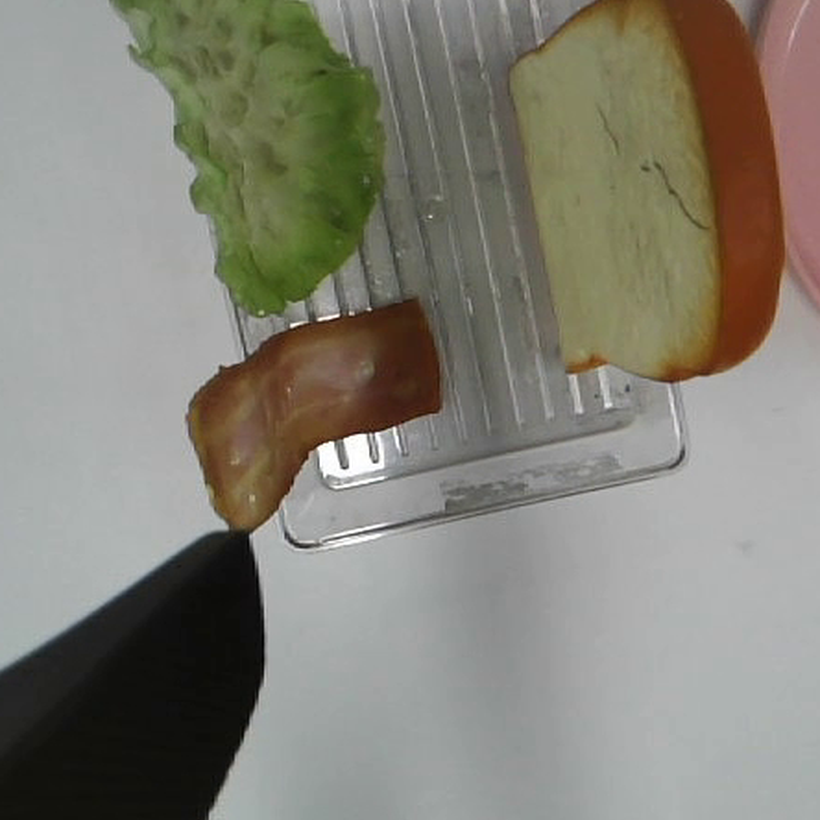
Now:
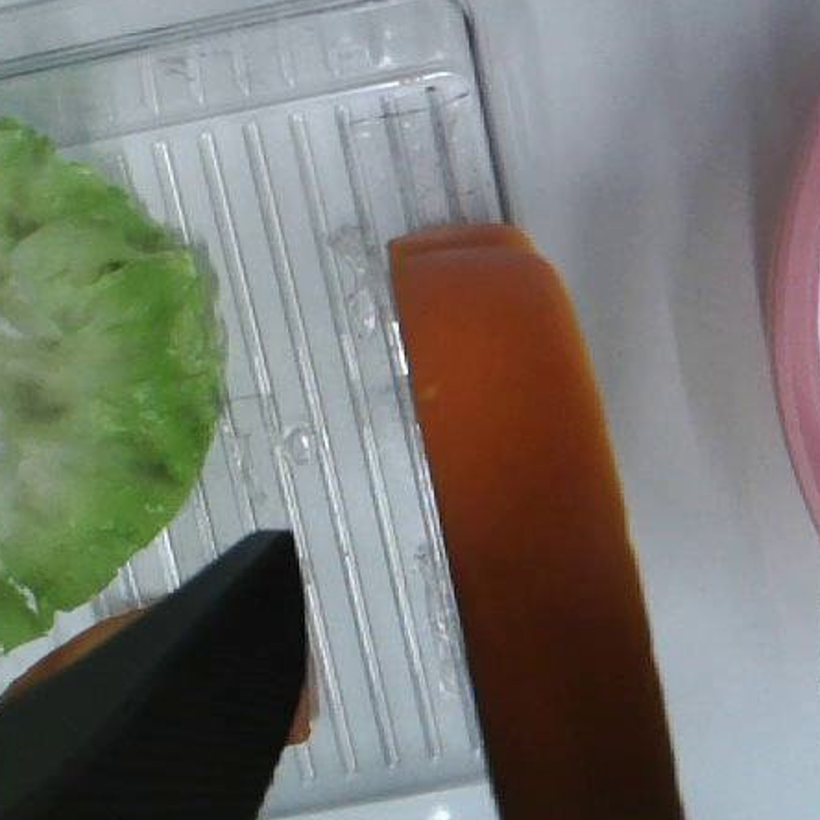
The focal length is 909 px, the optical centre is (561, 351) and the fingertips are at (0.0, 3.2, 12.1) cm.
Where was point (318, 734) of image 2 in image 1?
[443, 409]
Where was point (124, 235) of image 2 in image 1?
[322, 55]
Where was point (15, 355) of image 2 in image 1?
[260, 125]
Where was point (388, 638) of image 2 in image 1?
[489, 343]
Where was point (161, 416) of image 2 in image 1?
[344, 182]
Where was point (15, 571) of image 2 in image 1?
[264, 267]
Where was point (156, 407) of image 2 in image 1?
[340, 175]
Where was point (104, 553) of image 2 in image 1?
[310, 269]
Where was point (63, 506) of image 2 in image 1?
[286, 233]
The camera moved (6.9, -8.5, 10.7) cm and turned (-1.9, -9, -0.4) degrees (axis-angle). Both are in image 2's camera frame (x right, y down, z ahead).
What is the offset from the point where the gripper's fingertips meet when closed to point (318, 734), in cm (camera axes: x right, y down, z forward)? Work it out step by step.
Same point in image 1: (443, 409)
Lens distortion: small
With the camera's turn undone = (443, 409) rotated by (1.9, 9, 0.4) degrees = (586, 378)
Parallax in y = 378 − 734 = -356 px
Pixels from centre = 378 − 351 = 27 px
Depth = (focal length × move down − pixels from centre × move ahead) / parallax = (909 × (-8.5) − 27 × 10.7) / (-356) = (-7726.5 − 288.9) / (-356) = -8015.4 / (-356) = 22.5 cm
Right of the camera = (x − centre x) × depth / focal length = (318 − 561) × 22.5 / 909 = -6.0 cm
Down from the camera = (y − centre y) × depth / focal length = (734 − 351) × 22.5 / 909 = 9.5 cm
From the fingertips = (right, down, depth) − fingertips = (-6.0, 9.5, 22.5) − (0.0, 3.2, 12.1) = (-6.0, 6.3, 10.4) cm
Between the fingers? no
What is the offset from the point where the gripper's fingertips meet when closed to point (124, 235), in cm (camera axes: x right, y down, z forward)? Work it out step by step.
Same point in image 1: (322, 55)
Lens distortion: small
With the camera's turn undone = (322, 55) rotated by (1.9, 9, 0.4) degrees = (470, 29)
Parallax in x = 470 − 124 = 346 px
Pixels from centre = 470 − 561 = -91 px
Depth = (focal length × move right − pixels from centre × move ahead) / parallax = (909 × 6.9 − (-91) × 10.7) / 346 = (6272.1 − (-973.7)) / 346 = 7245.8 / 346 = 20.9 cm
Right of the camera ≈ -9.9 cm
Down from the camera ≈ -2.6 cm
From the fingertips = (right, down, depth) − fingertips = (-9.9, -2.6, 20.9) − (0.0, 3.2, 12.1) = (-9.9, -5.8, 8.8) cm
Between the fingers? no
